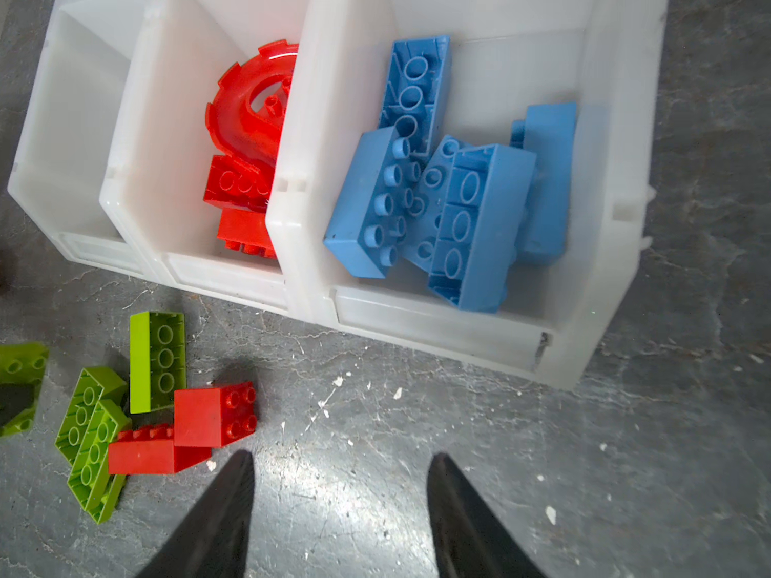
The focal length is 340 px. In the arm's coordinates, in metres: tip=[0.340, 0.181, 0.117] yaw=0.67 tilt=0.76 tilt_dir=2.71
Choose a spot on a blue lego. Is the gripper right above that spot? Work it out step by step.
Blue lego: pixel (368, 226)
Going straight down, the gripper lands at: (423, 408)
Offset right in the image: about -0.009 m
Offset up in the image: about 0.079 m
Image right, in the arm's axes = (cos(yaw), sin(yaw)) = (cos(0.67), sin(0.67)) = (0.784, 0.621)
Image up, in the arm's axes = (-sin(yaw), cos(yaw)) = (-0.621, 0.784)
Move = offset right * image right + offset up * image up = -0.009 * (0.784, 0.621) + 0.079 * (-0.621, 0.784) = (-0.056, 0.056) m
New position = tip + move = (0.340, 0.181) + (-0.056, 0.056) = (0.284, 0.237) m
Distance to move = sqrt((-0.056)^2 + 0.056^2) = 0.079 m
Lined up (within 0.02 m)? 0.079 >= 0.02, so no
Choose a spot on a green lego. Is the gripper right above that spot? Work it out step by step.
Green lego: pixel (155, 329)
Going straight down, the gripper lands at: (423, 408)
Offset right in the image: about -0.183 m
Offset up in the image: about 0.040 m
Image right, in the arm's axes = (cos(yaw), sin(yaw)) = (cos(0.67), sin(0.67)) = (0.784, 0.621)
Image up, in the arm's axes = (-sin(yaw), cos(yaw)) = (-0.621, 0.784)
Move = offset right * image right + offset up * image up = -0.183 * (0.784, 0.621) + 0.040 * (-0.621, 0.784) = (-0.168, -0.082) m
New position = tip + move = (0.340, 0.181) + (-0.168, -0.082) = (0.172, 0.099) m
Distance to move = sqrt((-0.168)^2 + (-0.082)^2) = 0.187 m
Lined up (within 0.02 m)? 0.187 >= 0.02, so no
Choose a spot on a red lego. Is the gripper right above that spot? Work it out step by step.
Red lego: pixel (214, 412)
Going straight down, the gripper lands at: (423, 408)
Offset right in the image: about -0.117 m
Offset up in the image: about -0.006 m
Image right, in the arm's axes = (cos(yaw), sin(yaw)) = (cos(0.67), sin(0.67)) = (0.784, 0.621)
Image up, in the arm's axes = (-sin(yaw), cos(yaw)) = (-0.621, 0.784)
Move = offset right * image right + offset up * image up = -0.117 * (0.784, 0.621) + (-0.006) * (-0.621, 0.784) = (-0.088, -0.077) m
New position = tip + move = (0.340, 0.181) + (-0.088, -0.077) = (0.252, 0.104) m
Distance to move = sqrt((-0.088)^2 + (-0.077)^2) = 0.117 m
Lined up (within 0.02 m)? 0.117 >= 0.02, so no
